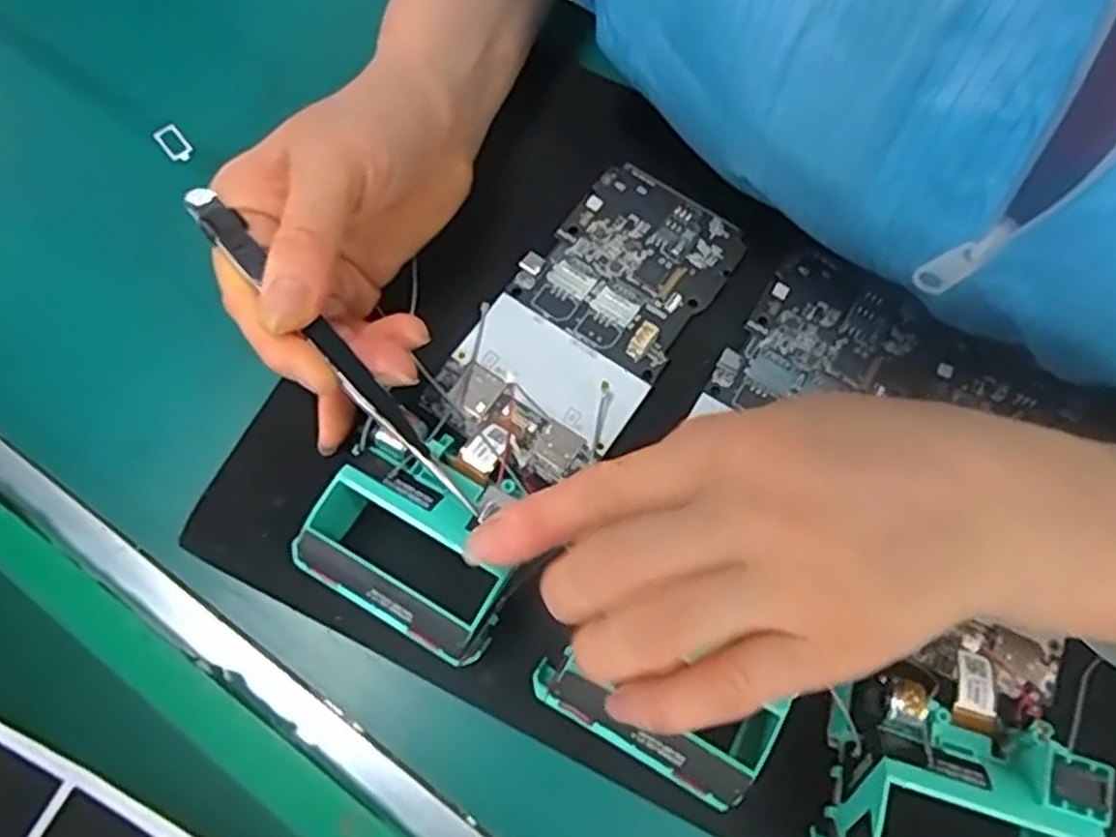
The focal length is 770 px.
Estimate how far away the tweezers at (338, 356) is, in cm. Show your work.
Edge pixels: (196, 187), (473, 515)
Actual size parallel to the image plane ≈ 13.0 cm
Size in pixels = √((473 - 196)² + (515 - 187)²) = 429 px
Depth = focal length · actual size / size in pixels = 770 · 13.0 / 429 = 23.3 cm
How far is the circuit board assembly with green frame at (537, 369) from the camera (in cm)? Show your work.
Edge pixels: (672, 187), (392, 622)
Actual size parallel to the image plane ≈ 18.7 cm
Size in pixels = √((672 - 392)² + (622 - 187)²) = 517 px
Depth = focal length · actual size / size in pixels = 770 · 18.7 / 517 = 27.9 cm
